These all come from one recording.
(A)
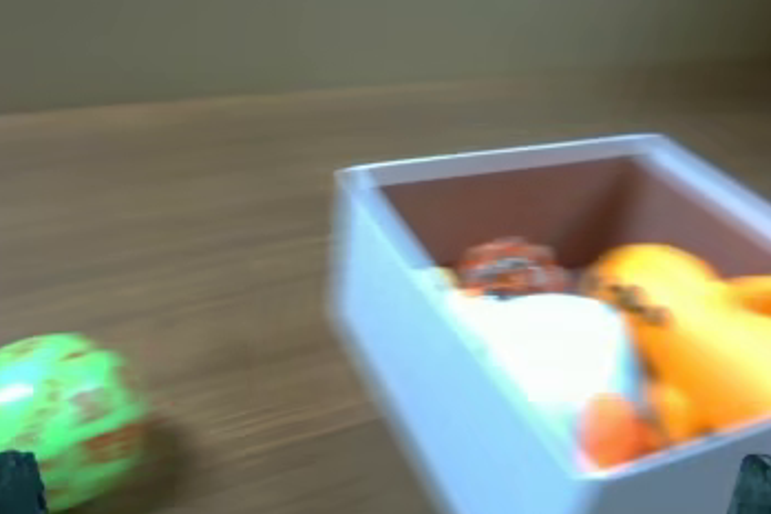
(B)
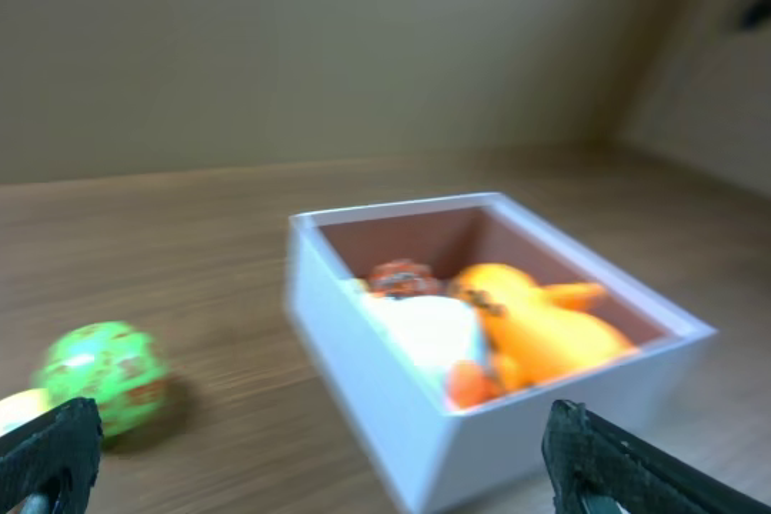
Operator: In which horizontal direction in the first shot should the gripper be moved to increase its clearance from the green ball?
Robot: right
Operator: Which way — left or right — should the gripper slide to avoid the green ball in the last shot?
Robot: right
